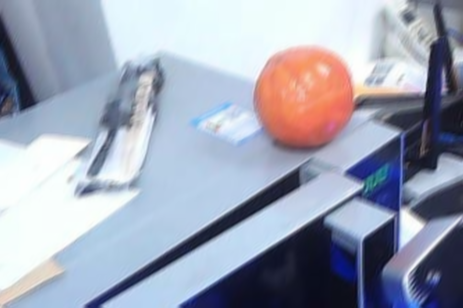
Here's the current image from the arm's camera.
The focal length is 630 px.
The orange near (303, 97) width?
around 0.075 m
